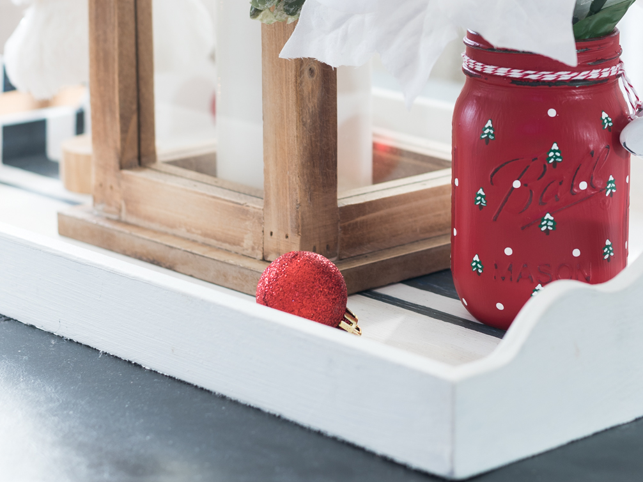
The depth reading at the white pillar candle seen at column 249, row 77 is 110 centimetres.
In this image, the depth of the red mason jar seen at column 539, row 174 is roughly 99 centimetres.
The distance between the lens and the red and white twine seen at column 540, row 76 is 99 centimetres.
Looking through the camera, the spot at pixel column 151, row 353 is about 98 centimetres away.
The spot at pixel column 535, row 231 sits 100 centimetres from the camera.
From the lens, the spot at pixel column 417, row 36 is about 94 centimetres away.
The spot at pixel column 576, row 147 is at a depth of 99 centimetres.
